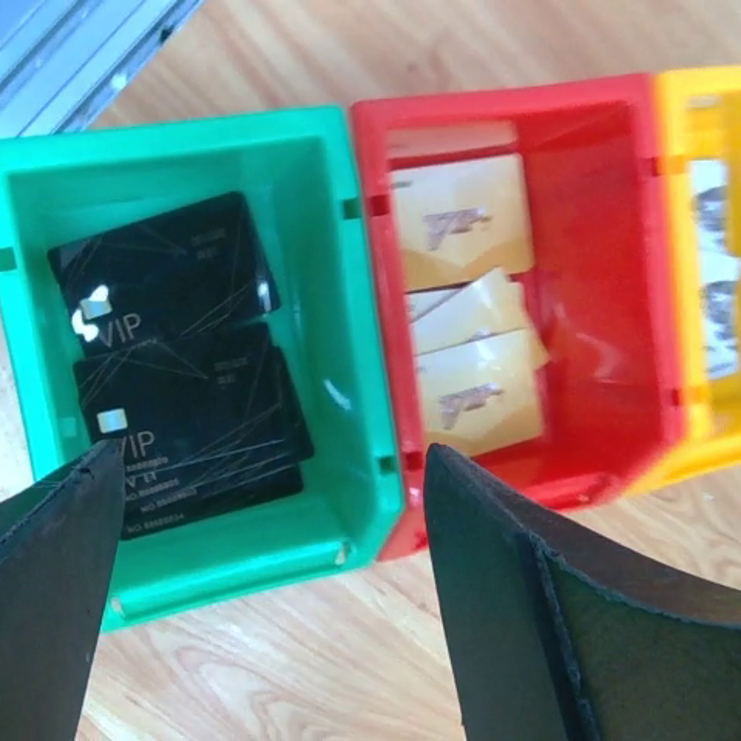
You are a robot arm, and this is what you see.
(1) Which way to the dark card @ x=164, y=278 from the tool tip, left or right?
A: left
B: right
Solution: A
(2) i need the depth for the dark card @ x=164, y=278
A: 28.2 centimetres
B: 61.8 centimetres
Solution: A
